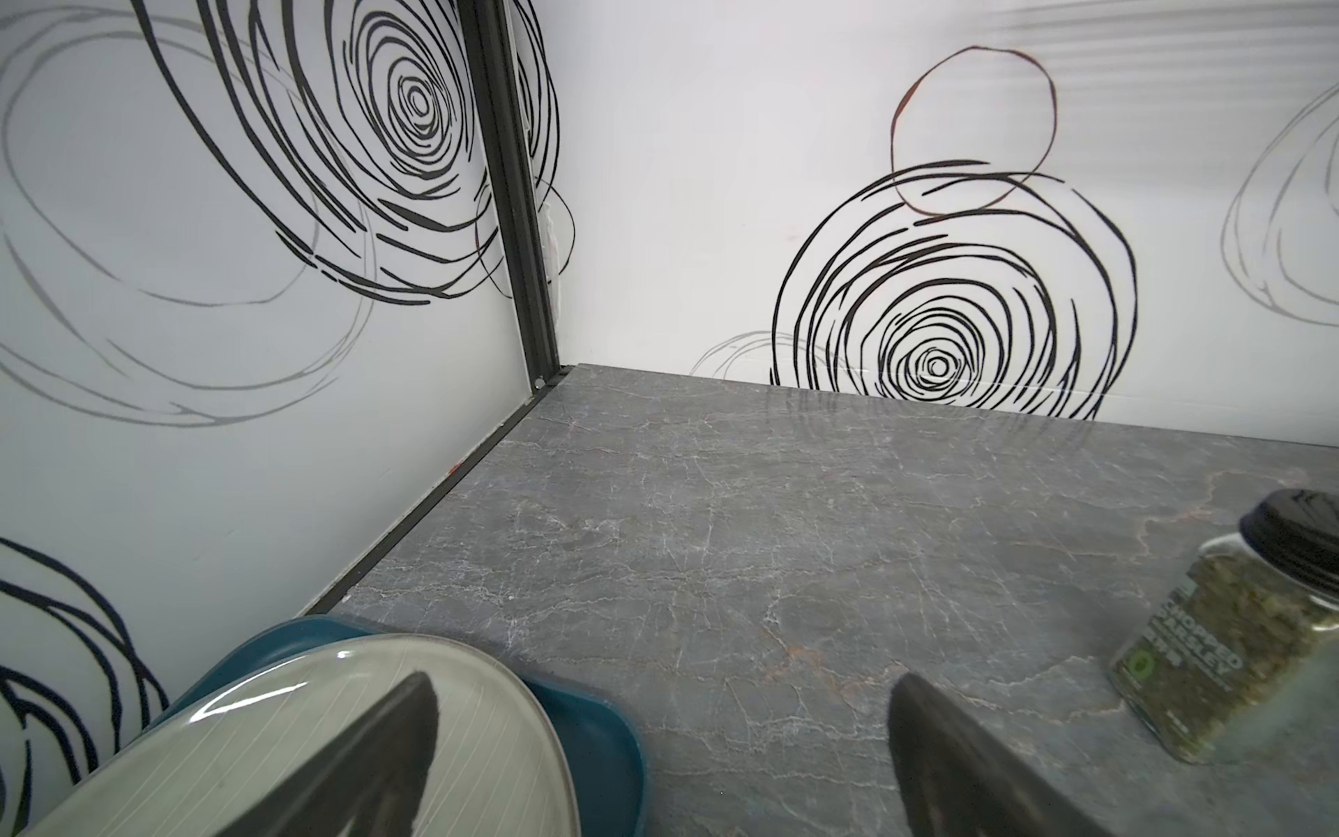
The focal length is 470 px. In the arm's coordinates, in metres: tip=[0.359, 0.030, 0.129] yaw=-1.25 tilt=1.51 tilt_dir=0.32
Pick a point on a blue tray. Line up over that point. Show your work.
Blue tray: at (602, 748)
Spot straight below the gripper: below the image
Error right in the image ~ -0.029 m
Error up in the image ~ 0.050 m
Image right, in the arm's axes = (cos(yaw), sin(yaw)) = (cos(-1.25), sin(-1.25)) = (0.315, -0.949)
Image up, in the arm's axes = (-sin(yaw), cos(yaw)) = (0.949, 0.315)
Move = error right * image right + error up * image up = -0.029 * (0.315, -0.949) + 0.050 * (0.949, 0.315) = (0.038, 0.043) m
Target = tip + move = (0.359, 0.030) + (0.038, 0.043) = (0.397, 0.073) m
Length of the move = sqrt(0.038**2 + 0.043**2) = 0.057 m
Lined up to begin with (within 0.02 m)? 0.057 >= 0.02, so no
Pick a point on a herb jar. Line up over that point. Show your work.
Herb jar: at (1206, 667)
Spot straight below the gripper: below the image
Error right in the image ~ 0.208 m
Error up in the image ~ 0.055 m
Image right, in the arm's axes = (cos(yaw), sin(yaw)) = (cos(-1.25), sin(-1.25)) = (0.315, -0.949)
Image up, in the arm's axes = (-sin(yaw), cos(yaw)) = (0.949, 0.315)
Move = error right * image right + error up * image up = 0.208 * (0.315, -0.949) + 0.055 * (0.949, 0.315) = (0.118, -0.180) m
Target = tip + move = (0.359, 0.030) + (0.118, -0.180) = (0.477, -0.150) m
Length of the move = sqrt(0.118**2 + (-0.180)**2) = 0.215 m
Lined up to begin with (within 0.02 m)? 0.215 >= 0.02, so no
